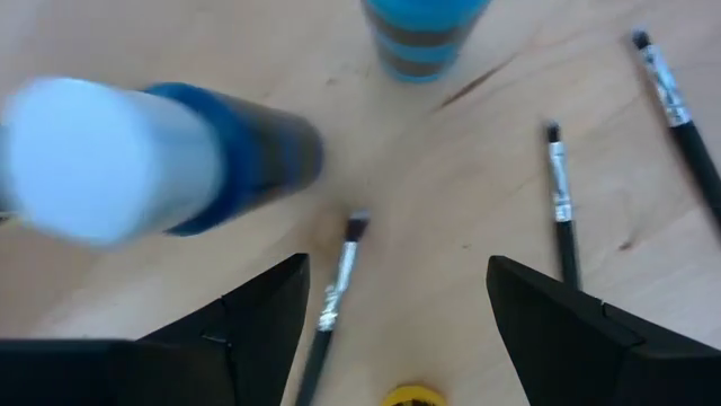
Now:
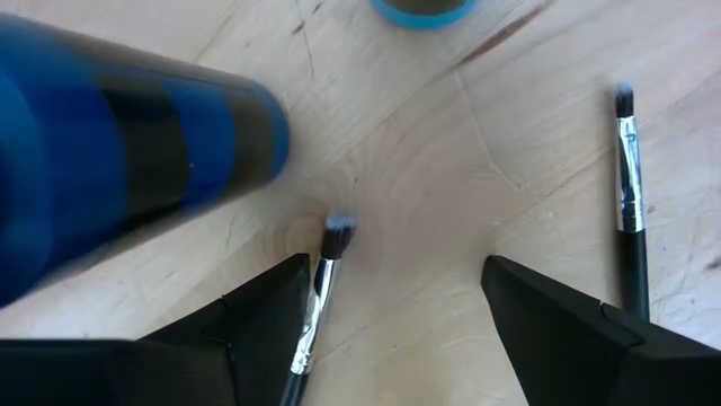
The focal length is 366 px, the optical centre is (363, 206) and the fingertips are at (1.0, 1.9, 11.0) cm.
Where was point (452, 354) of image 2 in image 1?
[445, 316]
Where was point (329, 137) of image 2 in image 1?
[351, 153]
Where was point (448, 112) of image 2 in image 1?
[436, 137]
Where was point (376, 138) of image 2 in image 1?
[384, 154]
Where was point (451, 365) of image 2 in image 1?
[445, 325]
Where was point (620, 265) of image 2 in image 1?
[558, 246]
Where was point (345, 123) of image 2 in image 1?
[362, 144]
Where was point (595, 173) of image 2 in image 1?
[538, 180]
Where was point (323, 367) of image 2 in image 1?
[345, 328]
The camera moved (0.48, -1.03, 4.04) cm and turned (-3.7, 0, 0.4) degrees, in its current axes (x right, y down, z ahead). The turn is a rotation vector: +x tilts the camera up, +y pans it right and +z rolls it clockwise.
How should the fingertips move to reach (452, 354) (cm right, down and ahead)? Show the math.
In image 1: (445, 316)
Lens distortion: small
Corrected for the turn = (445, 316) rotated by (3.7, 0, -0.4) degrees = (444, 290)
Shift in y = 290 - 354 = -64 px
Pixels from centre = 290 - 206 = 84 px
Depth = (focal length * move down - pixels from centre * move ahead) / shift = (366 * (-1.03) - 84 * 4.04) / (-64) = (-376.98 - 339.36) / (-64) = -716.34 / (-64) = 11.2 cm
Right of the camera = (x - centre x) * depth / focal length = (452 - 363) * 11.2 / 366 = 2.7 cm
Down from the camera = (y - centre y) * depth / focal length = (354 - 206) * 11.2 / 366 = 4.5 cm
Offset = (right, down, depth) - fingertips = (2.7, 4.5, 11.2) - (1.0, 1.9, 11.0) = (1.7, 2.6, 0.2) cm
Between the fingers? no
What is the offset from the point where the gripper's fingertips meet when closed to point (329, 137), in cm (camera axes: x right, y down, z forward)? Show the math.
In image 1: (351, 153)
Lens distortion: small
Corrected for the turn = (351, 153) rotated by (3.7, 0, -0.4) degrees = (350, 129)
Shift in x = 350 - 329 = 21 px
Pixels from centre = 350 - 363 = -13 px
Depth = (focal length * move right - pixels from centre * move ahead) / shift = (366 * 0.48 - (-13) * 4.04) / 21 = (175.68 - (-52.52)) / 21 = 228.2 / 21 = 10.9 cm
Right of the camera = (x - centre x) * depth / focal length = (329 - 363) * 10.9 / 366 = -1.0 cm
Down from the camera = (y - centre y) * depth / focal length = (137 - 206) * 10.9 / 366 = -2.1 cm
Offset = (right, down, depth) - fingertips = (-1.0, -2.1, 10.9) - (1.0, 1.9, 11.0) = (-2.0, -4.0, -0.1) cm
Between the fingers? no
